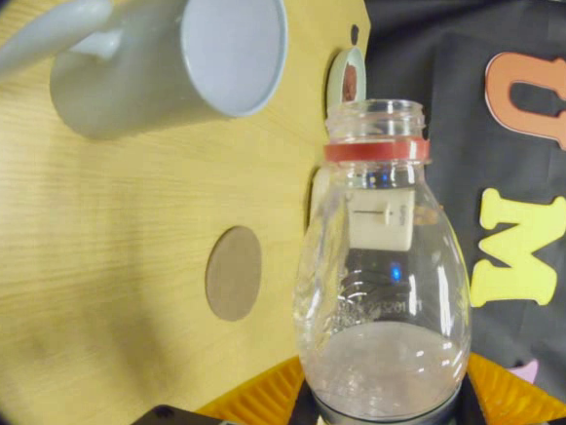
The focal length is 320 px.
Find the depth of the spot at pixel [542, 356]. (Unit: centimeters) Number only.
65.5

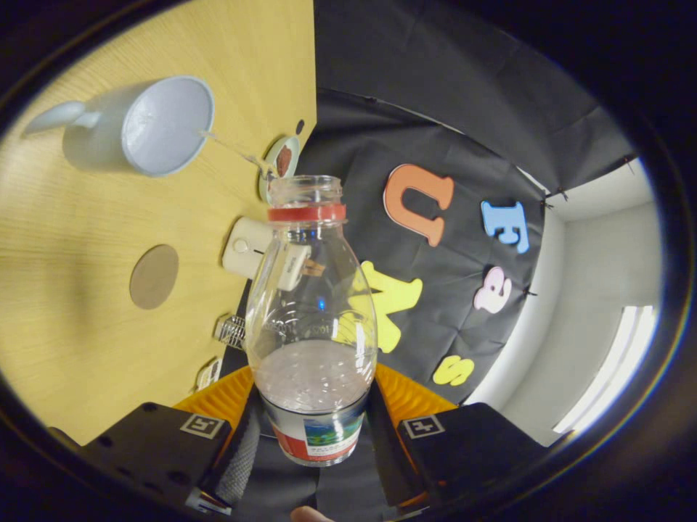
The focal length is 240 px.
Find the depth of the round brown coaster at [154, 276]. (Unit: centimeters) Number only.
28.6

